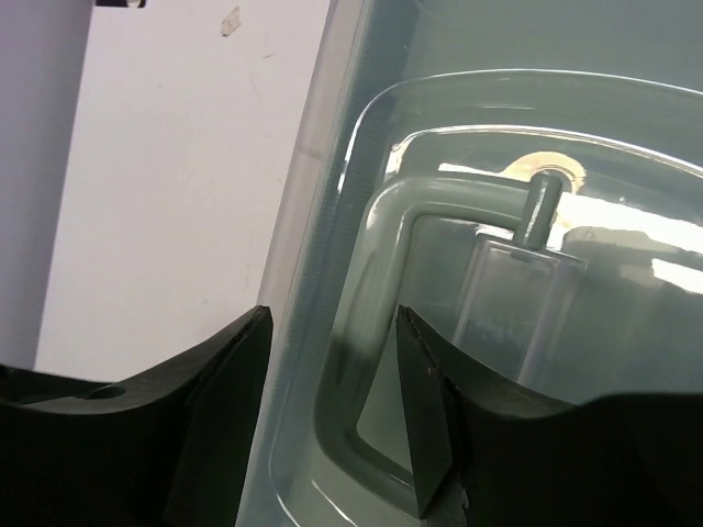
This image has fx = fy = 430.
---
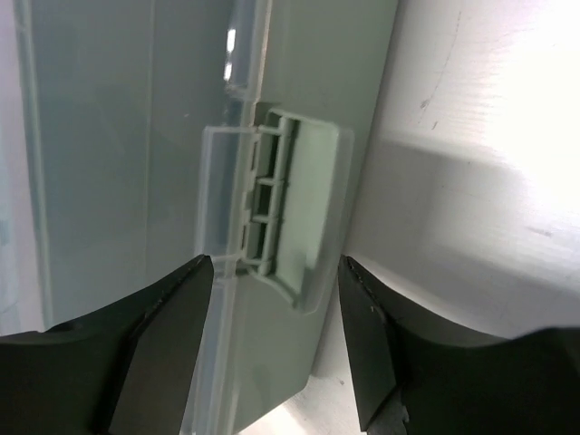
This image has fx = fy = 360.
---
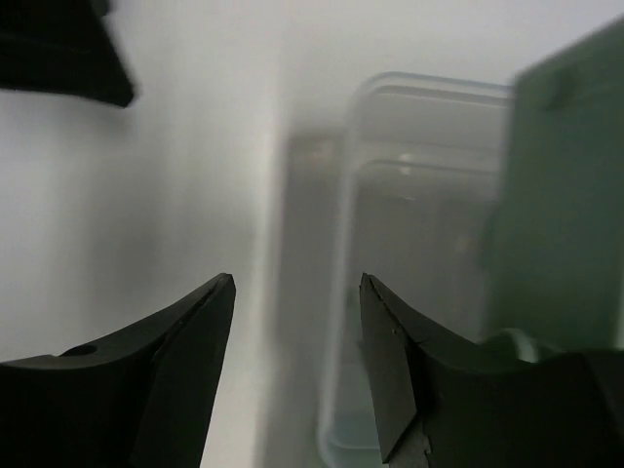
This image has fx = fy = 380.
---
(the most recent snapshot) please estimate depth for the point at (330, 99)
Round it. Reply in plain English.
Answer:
About 29 centimetres.
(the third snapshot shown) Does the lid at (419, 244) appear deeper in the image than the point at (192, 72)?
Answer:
Yep.
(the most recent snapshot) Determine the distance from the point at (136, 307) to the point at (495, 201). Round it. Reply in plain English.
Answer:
Close to 30 centimetres.
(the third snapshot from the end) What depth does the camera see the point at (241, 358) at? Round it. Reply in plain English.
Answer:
11 centimetres or so.
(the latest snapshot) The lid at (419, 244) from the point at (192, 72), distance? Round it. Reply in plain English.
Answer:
They're about 22 centimetres apart.
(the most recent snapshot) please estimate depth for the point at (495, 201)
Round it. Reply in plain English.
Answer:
It's 32 centimetres away.
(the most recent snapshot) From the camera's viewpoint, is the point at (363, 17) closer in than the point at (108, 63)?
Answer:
Nope.
